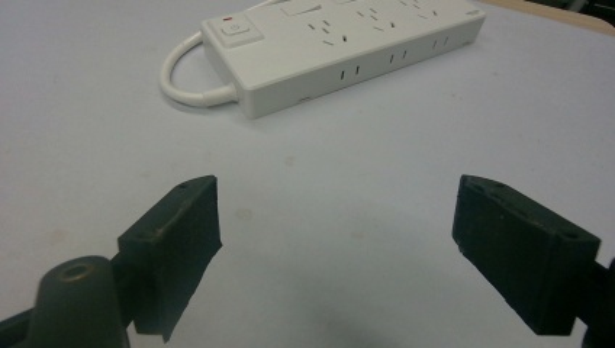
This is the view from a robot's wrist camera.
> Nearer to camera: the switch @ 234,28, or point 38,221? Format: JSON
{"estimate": "point 38,221"}
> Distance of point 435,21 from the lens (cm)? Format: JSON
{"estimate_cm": 24.0}
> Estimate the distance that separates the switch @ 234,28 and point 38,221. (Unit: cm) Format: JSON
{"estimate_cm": 16.1}
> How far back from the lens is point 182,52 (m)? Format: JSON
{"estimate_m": 0.234}
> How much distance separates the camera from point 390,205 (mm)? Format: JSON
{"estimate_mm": 171}
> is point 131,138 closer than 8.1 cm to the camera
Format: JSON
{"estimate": false}
